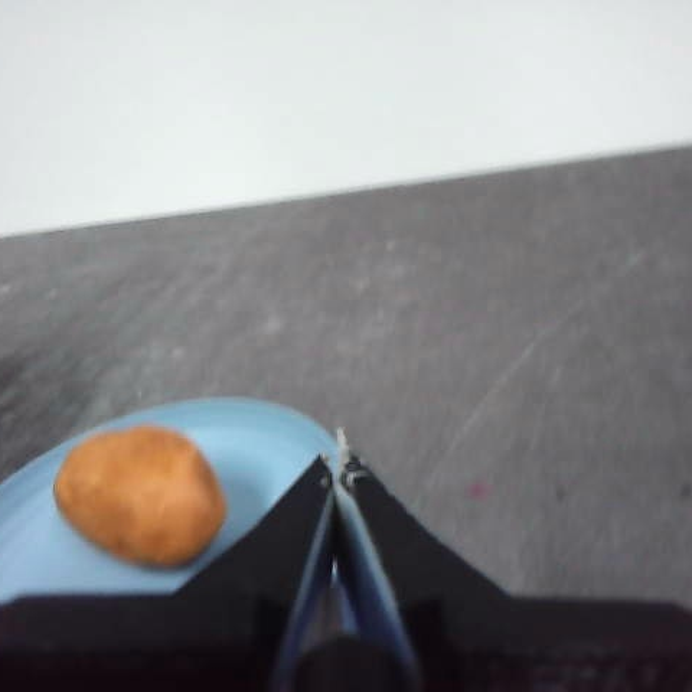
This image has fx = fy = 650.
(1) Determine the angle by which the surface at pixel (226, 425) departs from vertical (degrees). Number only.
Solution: 47
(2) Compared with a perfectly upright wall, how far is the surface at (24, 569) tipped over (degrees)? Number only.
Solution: 88
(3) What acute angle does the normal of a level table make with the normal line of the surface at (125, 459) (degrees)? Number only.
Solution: 7
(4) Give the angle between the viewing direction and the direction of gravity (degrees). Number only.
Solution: 61
